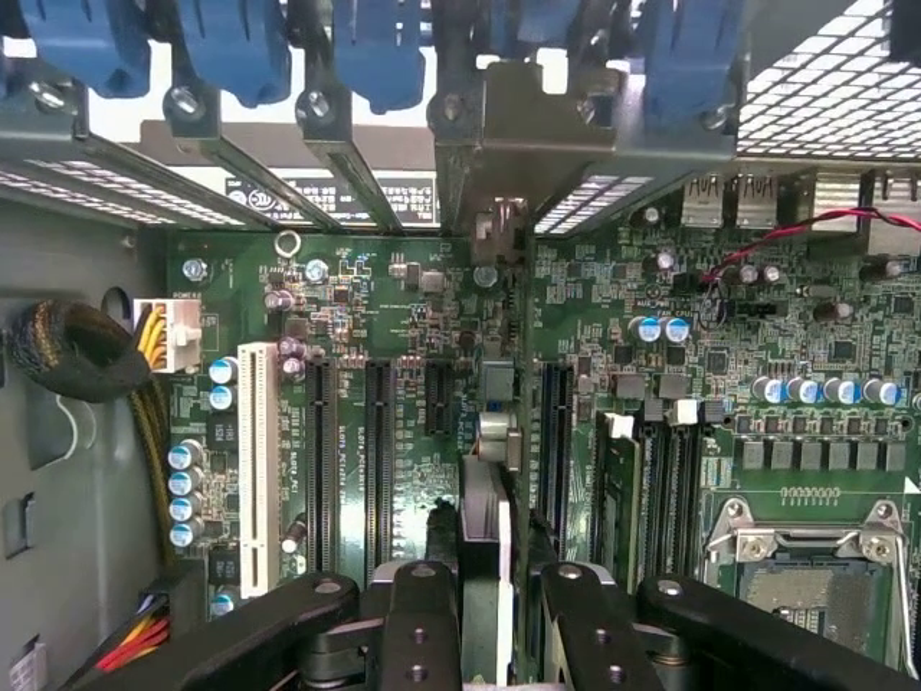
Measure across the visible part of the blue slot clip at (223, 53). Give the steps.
Physical size ≈ 1.3 cm
Opposite edges: (187, 53), (289, 53)
Apparent size = 289 - 187 = 102 px
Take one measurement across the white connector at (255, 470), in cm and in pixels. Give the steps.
Physical size ≈ 1.3 cm
Opposite edges: (238, 470), (278, 470)
Apparent size = 278 - 238 = 40 px
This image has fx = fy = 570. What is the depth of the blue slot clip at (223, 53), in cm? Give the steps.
Distance = focal length × physical size / apparent size = 570 × 1.3 / 102 = 7.3 cm
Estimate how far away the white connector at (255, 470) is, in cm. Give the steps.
Distance = focal length × physical size / apparent size = 570 × 1.3 / 40 = 18.5 cm
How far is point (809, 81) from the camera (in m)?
0.108
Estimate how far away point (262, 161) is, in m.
0.105
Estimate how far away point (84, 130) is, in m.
0.088
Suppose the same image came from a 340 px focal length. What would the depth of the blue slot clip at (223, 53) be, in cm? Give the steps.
Distance = focal length × physical size / apparent size = 340 × 1.3 / 102 = 4.3 cm
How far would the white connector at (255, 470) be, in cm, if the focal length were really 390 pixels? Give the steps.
Distance = focal length × physical size / apparent size = 390 × 1.3 / 40 = 12.7 cm
